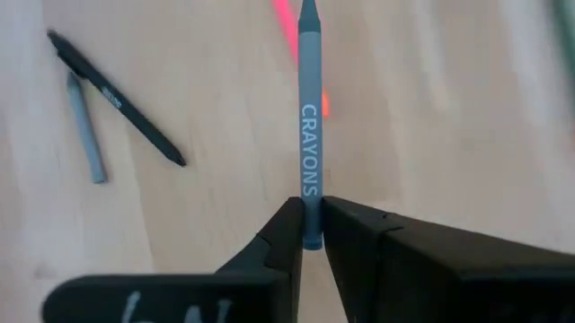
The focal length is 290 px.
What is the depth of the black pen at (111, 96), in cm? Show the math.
True size ~ 14.7 cm
Edge pixels: (48, 34), (182, 166)
Size in pixels = sqrt((182 - 48)**2 + (166 - 34)**2) = 188 px
Distance = focal length * true size / size in pixels = 290 * 14.7 / 188 = 22.7 cm
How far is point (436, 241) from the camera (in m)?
0.055
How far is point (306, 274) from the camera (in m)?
0.207
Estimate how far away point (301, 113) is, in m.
0.100
